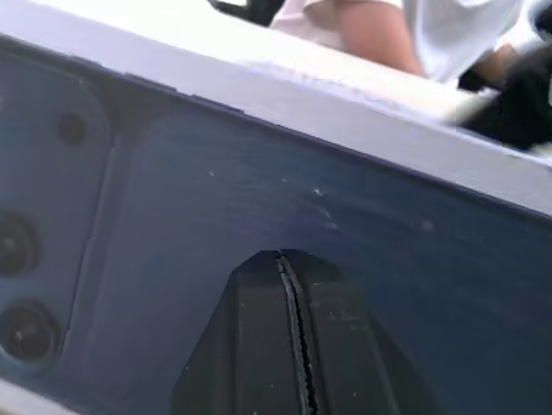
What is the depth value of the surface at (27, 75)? 11.1cm
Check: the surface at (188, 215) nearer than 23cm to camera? Yep
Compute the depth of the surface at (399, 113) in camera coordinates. 10.7cm
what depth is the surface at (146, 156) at 11.2cm
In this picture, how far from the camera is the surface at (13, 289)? 12.6cm
